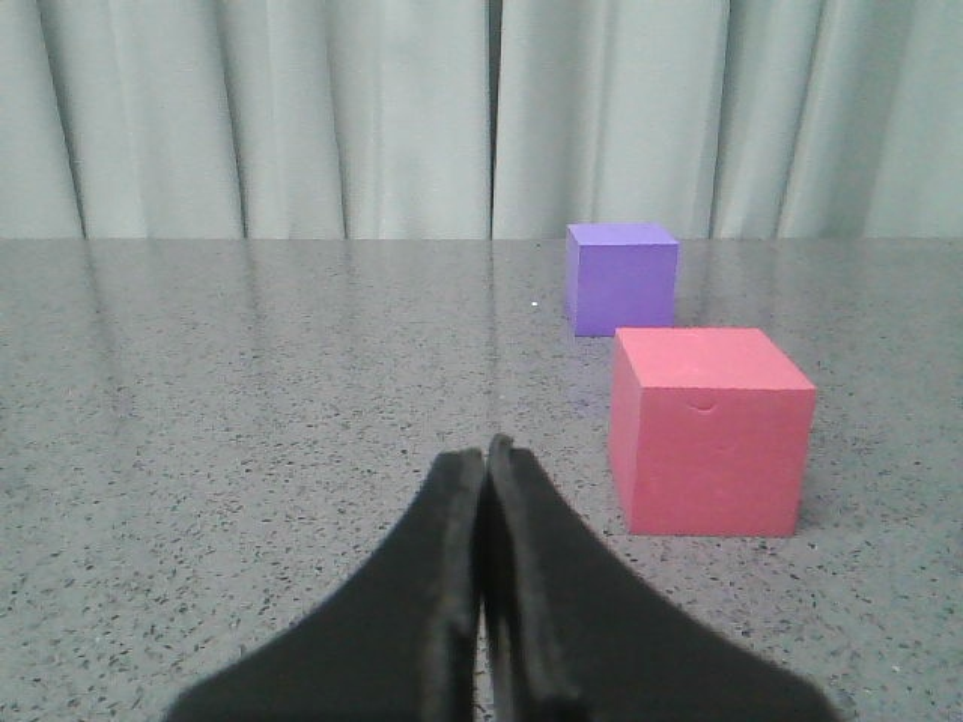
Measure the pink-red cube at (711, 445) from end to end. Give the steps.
Physical size ≈ 8.0 cm
Edge pixels: (711, 328), (711, 534)
Apparent size = 534 - 328 = 206 px
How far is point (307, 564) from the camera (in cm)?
25.5
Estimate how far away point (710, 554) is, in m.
0.259
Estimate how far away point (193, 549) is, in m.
0.263
